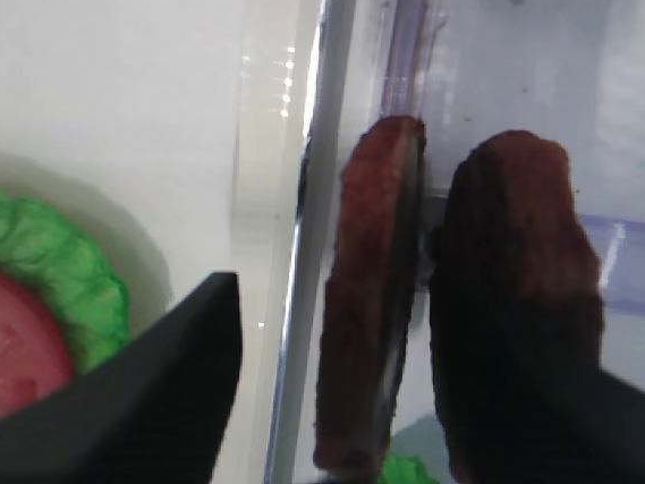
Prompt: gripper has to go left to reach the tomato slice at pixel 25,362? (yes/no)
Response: Yes.

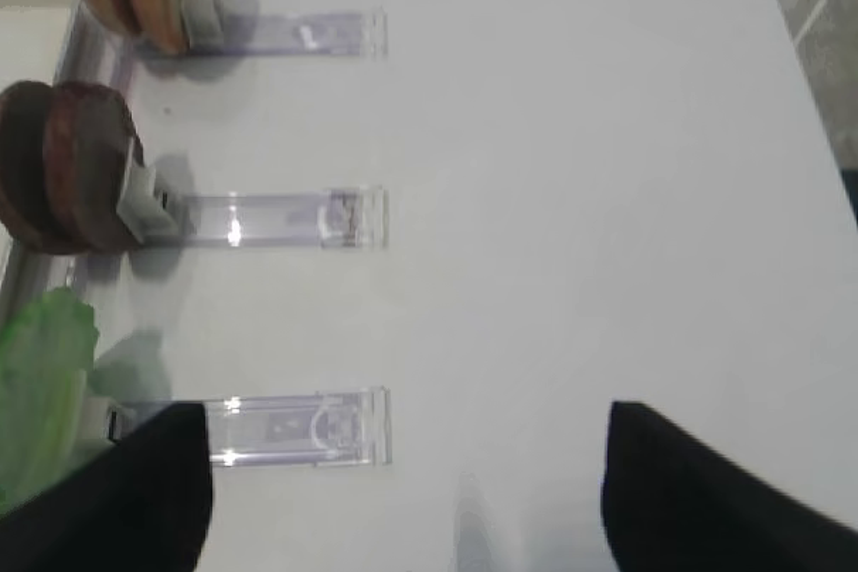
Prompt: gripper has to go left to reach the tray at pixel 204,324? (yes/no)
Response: Yes.

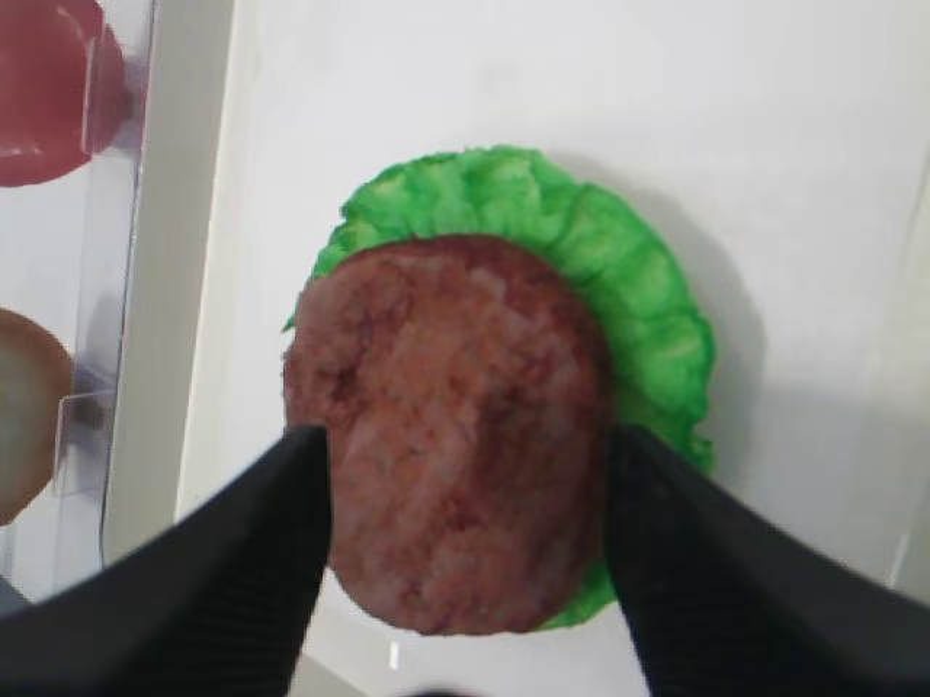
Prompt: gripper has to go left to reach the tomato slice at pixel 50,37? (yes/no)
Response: Yes.

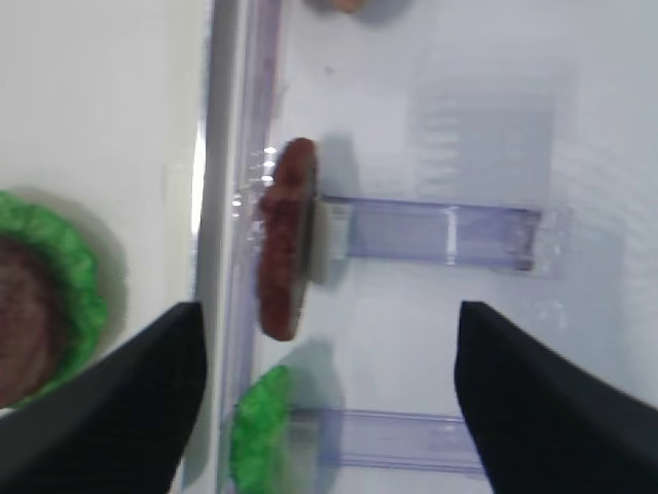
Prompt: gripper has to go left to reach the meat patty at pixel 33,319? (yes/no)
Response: Yes.

